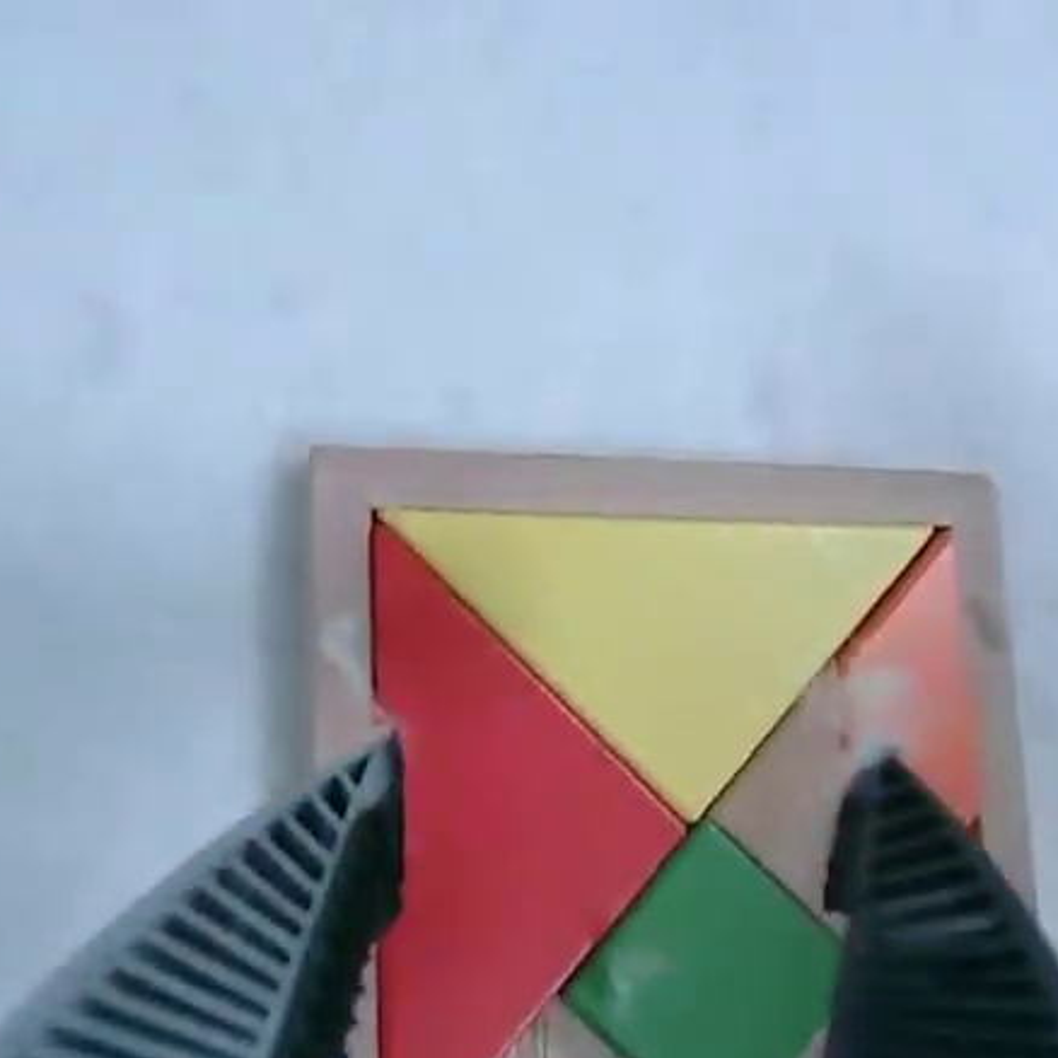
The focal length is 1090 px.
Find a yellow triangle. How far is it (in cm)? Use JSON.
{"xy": [658, 617], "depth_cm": 16.8}
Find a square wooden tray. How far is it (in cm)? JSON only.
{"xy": [658, 467], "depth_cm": 17.3}
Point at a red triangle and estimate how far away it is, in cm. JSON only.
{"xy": [489, 824], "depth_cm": 15.8}
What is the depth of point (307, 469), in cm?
16.7
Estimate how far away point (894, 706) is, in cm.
17.4
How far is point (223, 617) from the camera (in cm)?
16.5
